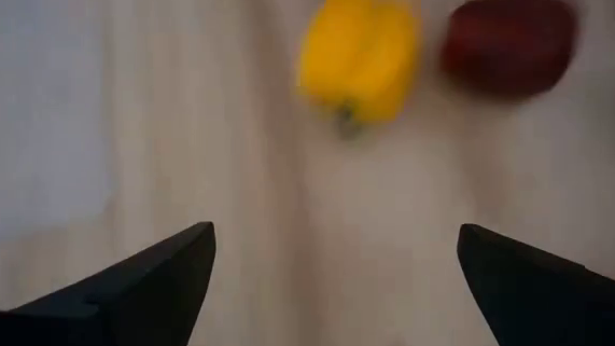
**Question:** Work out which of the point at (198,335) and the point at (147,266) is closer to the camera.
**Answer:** The point at (147,266) is closer.

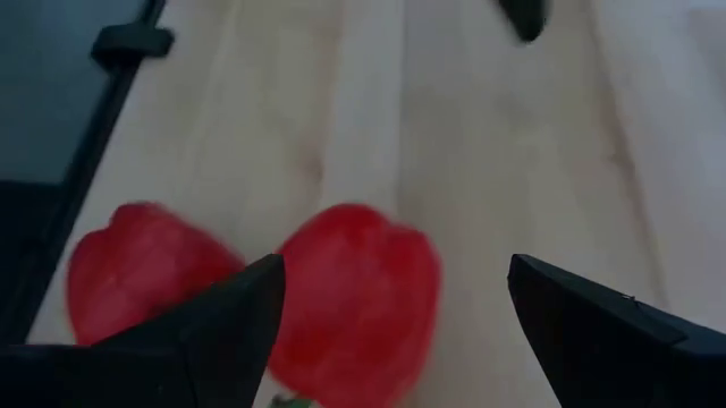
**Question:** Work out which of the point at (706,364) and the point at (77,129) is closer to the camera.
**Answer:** The point at (706,364) is closer.

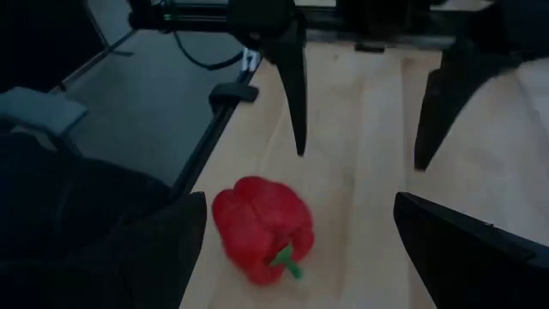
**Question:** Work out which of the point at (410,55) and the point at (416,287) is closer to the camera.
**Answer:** The point at (416,287) is closer.

